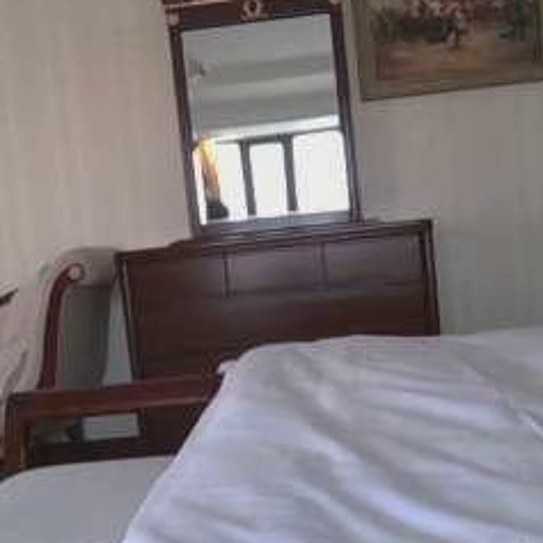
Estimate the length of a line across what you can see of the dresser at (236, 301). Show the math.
True size ≈ 115.2 cm
Edges: (124, 313), (435, 282)
Size in the image = √((435 − 124)² + (313 − 282)²) = 313 px
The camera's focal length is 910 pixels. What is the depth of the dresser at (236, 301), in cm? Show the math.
Depth = focal length × true size / size in the image = 910 × 115.2 / 313 = 334.9 cm
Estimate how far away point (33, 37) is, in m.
3.740
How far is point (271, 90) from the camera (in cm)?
367.4
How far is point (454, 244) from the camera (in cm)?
374.6
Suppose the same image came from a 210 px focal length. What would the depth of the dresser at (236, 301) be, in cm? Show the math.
Depth = focal length × true size / size in the image = 210 × 115.2 / 313 = 77.3 cm
